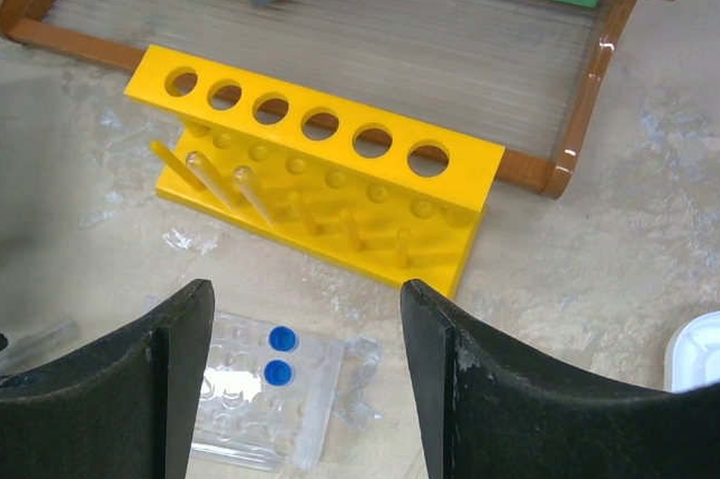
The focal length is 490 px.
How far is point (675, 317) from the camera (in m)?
0.294
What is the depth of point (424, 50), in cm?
37.7
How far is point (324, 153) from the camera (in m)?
0.267
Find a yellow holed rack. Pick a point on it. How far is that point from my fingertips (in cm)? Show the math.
Where the fingertips would meet: pixel (306, 288), depth ≈ 15.0 cm
Yellow holed rack: pixel (384, 219), depth ≈ 33.0 cm
Forward = object depth - fingertip depth = 33.0 - 15.0 = 18.0 cm
Right of the fingertips ≈ 5.1 cm
Down from the fingertips ≈ -2.7 cm
Straight-line distance = √(forward² + right² + down²) = √(18.0² + 5.1² + (-2.7)²) = 18.9 cm
